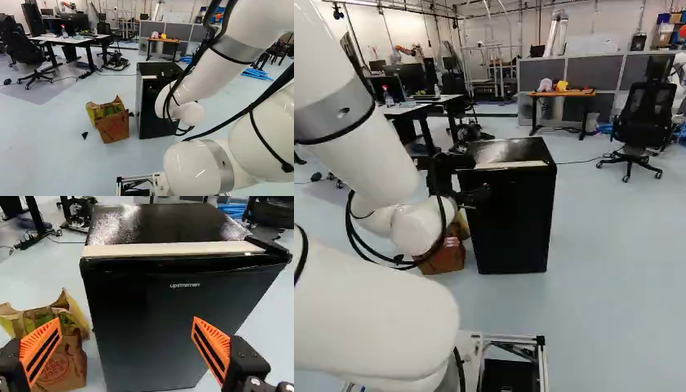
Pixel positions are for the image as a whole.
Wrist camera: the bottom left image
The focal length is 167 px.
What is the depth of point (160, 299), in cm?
40.9
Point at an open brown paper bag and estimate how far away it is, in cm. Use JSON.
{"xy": [58, 367], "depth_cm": 78.2}
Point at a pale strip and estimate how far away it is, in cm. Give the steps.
Position in the image: (174, 249)
Edge pixels: (82, 252), (257, 246)
Span in the image = sqrt((257 - 82)**2 + (252 - 246)**2) = 175 px
Real span ~ 40.6 cm
Depth = focal length * real span / span in the image = 167 * 40.6 / 175 = 38.7 cm
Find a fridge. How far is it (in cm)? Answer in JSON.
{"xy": [167, 321], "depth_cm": 46.9}
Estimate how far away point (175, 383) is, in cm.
80.3
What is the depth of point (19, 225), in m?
2.52
